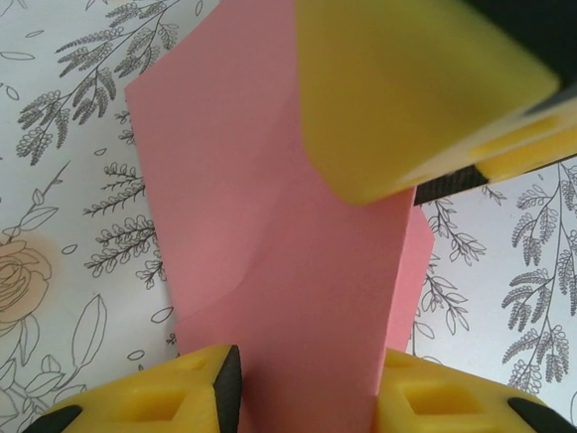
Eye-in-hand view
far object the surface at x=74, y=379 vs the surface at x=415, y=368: The surface at x=74, y=379
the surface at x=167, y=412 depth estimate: 7.1 centimetres
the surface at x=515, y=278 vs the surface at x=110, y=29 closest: The surface at x=515, y=278
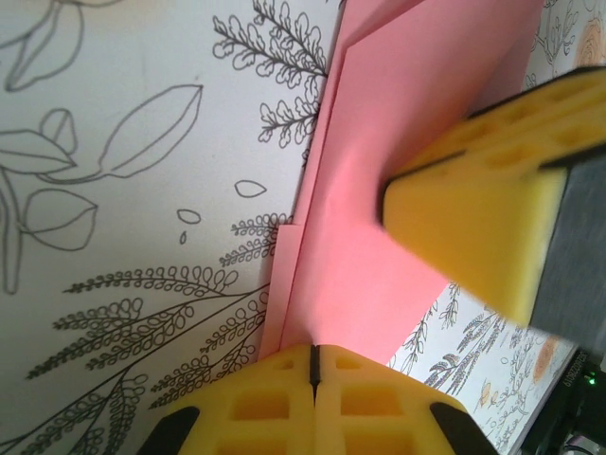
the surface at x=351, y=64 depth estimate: 8.0 centimetres
